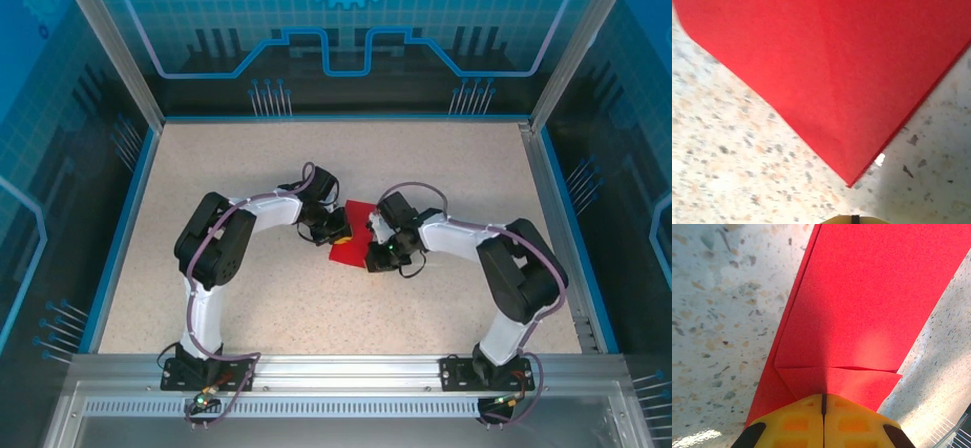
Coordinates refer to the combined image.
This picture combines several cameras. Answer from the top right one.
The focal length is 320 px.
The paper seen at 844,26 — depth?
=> ~89 millimetres.
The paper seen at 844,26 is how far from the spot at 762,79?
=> ~37 millimetres.
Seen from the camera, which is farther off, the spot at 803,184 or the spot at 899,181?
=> The spot at 803,184.
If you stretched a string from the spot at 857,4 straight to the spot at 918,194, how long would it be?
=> ~57 millimetres.
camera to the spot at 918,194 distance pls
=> ~90 millimetres.
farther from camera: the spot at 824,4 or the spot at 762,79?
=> The spot at 762,79.
